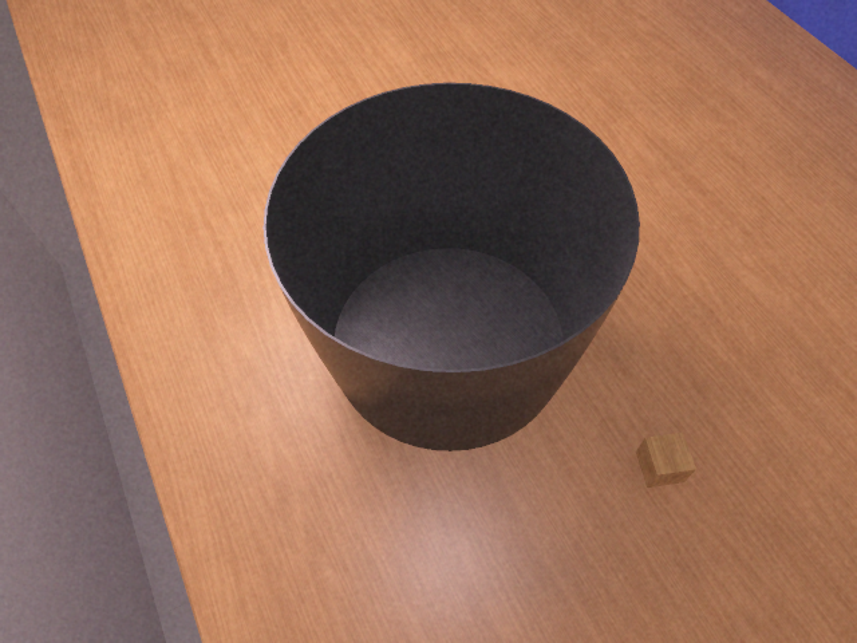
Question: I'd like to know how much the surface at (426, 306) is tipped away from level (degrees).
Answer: 0

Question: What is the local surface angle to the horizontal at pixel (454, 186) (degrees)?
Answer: 82

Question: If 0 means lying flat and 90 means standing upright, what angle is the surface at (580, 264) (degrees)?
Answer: 82

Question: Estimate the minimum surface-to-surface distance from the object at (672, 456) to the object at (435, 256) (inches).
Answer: 3.0

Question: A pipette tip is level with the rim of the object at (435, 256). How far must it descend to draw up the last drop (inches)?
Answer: 7.0

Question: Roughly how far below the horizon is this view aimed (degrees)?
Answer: 58

